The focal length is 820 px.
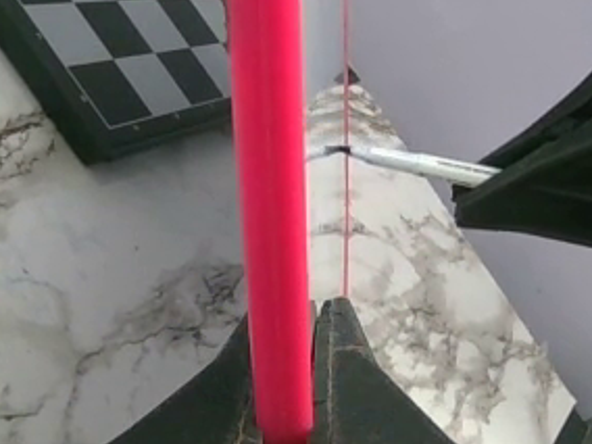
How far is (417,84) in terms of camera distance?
0.732 meters

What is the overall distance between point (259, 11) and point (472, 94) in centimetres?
66.4

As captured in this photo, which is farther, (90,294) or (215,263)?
(215,263)

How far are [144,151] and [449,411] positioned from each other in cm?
24.7

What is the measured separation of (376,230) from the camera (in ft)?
1.874

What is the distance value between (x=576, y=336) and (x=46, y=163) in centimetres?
50.3

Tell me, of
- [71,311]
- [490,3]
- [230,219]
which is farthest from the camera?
[490,3]

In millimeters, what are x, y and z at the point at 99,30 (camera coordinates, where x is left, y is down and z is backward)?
(99, -97, -417)

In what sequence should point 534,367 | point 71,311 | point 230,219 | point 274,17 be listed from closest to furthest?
point 274,17 → point 71,311 → point 230,219 → point 534,367

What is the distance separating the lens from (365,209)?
574 mm

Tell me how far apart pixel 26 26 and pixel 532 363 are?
456 mm

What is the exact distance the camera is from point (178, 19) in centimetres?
48.2

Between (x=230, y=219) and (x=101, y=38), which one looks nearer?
(x=101, y=38)

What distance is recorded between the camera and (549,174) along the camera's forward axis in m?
0.335

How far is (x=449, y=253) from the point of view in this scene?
0.640 meters

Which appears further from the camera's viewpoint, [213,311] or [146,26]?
[146,26]

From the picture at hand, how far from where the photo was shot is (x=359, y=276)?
51.8 centimetres

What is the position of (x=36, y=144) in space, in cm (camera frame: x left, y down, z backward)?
(11.6, -3.5, -37.0)

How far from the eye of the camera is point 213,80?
1.559 feet

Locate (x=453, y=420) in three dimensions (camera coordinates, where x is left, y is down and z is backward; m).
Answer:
(-0.098, 0.123, -0.504)

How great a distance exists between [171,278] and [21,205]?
7.8 centimetres

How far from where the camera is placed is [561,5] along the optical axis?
66.2cm

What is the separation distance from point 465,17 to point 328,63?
0.131 metres
